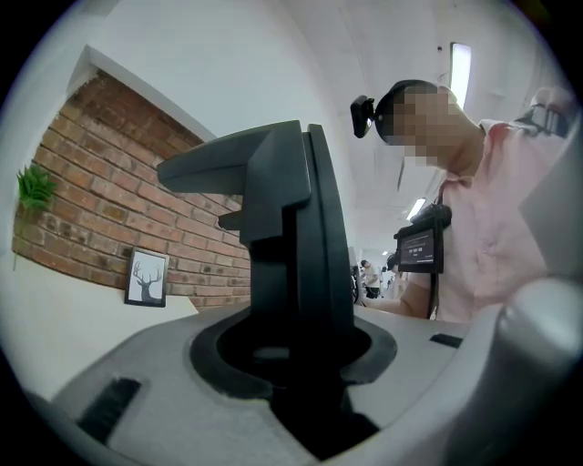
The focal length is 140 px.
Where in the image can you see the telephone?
(291, 256)

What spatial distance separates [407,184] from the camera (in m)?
2.43

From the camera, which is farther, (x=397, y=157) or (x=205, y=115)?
(x=397, y=157)

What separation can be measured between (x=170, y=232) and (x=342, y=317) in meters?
0.65

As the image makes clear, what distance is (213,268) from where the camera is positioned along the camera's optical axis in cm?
63.4

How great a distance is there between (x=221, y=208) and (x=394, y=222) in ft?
14.33

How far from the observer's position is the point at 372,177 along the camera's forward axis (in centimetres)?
268.4

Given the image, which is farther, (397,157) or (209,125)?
(397,157)

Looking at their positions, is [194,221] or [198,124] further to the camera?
[194,221]

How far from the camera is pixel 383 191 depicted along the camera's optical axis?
117.79 inches

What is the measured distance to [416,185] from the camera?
7.587 feet

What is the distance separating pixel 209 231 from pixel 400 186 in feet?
11.90

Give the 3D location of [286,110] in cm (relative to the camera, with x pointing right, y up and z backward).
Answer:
(-3.9, 77.1, -71.0)

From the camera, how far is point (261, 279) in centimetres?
7.0

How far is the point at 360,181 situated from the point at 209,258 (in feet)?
11.05

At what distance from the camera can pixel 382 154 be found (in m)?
2.04

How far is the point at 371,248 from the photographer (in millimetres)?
4271

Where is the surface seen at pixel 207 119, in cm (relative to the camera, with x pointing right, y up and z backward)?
(-31.1, 40.6, -36.8)
